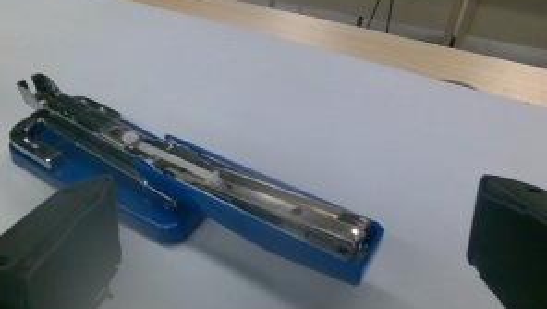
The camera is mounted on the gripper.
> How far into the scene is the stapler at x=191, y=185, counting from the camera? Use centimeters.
17.2 cm or so.
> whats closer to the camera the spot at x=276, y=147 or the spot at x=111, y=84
The spot at x=276, y=147 is nearer.
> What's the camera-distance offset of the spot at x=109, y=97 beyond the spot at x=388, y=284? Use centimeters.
My estimate is 10.8 cm.
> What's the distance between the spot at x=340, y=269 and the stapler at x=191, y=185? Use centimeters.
Best guess: 7.1 cm.
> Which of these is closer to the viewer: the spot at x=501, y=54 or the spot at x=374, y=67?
The spot at x=374, y=67.
